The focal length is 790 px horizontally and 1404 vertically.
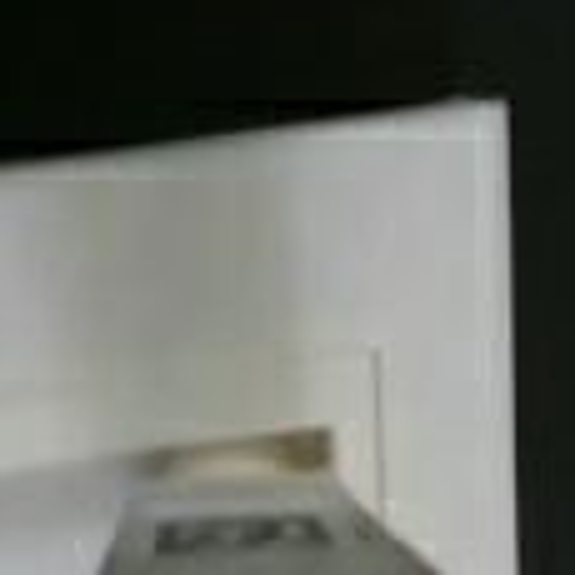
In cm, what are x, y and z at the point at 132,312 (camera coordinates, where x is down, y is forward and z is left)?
(0.2, 12.5, 2.5)

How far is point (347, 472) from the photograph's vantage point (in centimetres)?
12.8

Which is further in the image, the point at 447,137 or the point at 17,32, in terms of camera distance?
the point at 17,32

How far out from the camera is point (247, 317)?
0.413 ft

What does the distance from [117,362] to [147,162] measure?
0.74 inches

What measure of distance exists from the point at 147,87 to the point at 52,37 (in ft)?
0.06

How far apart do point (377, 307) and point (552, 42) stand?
0.05 m

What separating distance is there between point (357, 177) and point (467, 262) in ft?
0.06

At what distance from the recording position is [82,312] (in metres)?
0.12

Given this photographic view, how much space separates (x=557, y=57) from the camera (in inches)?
6.01

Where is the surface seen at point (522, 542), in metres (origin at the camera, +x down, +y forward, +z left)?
(0.028, 0.159, -0.045)

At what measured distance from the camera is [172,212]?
0.12 metres

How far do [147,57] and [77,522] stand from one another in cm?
5.3

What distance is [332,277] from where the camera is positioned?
126 millimetres

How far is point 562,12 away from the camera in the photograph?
152 millimetres

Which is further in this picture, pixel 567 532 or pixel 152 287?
pixel 567 532

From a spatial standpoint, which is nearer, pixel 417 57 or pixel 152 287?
pixel 152 287

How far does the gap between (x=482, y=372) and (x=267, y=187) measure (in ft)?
0.12

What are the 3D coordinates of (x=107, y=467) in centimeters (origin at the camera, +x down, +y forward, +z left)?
(2.0, 15.2, 3.5)

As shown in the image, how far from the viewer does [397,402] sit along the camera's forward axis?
0.419ft

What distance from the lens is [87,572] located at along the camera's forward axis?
0.502 feet
